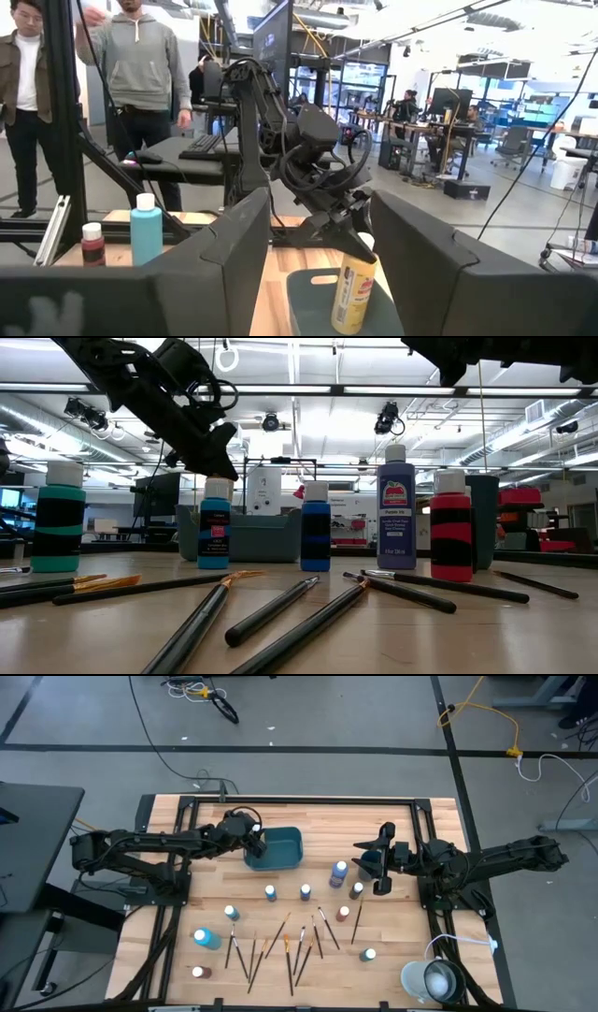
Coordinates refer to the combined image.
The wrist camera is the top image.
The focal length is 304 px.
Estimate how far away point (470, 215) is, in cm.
354.9
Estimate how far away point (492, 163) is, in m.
5.696
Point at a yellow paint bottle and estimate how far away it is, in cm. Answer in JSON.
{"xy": [353, 294], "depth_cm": 44.1}
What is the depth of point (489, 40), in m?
5.265
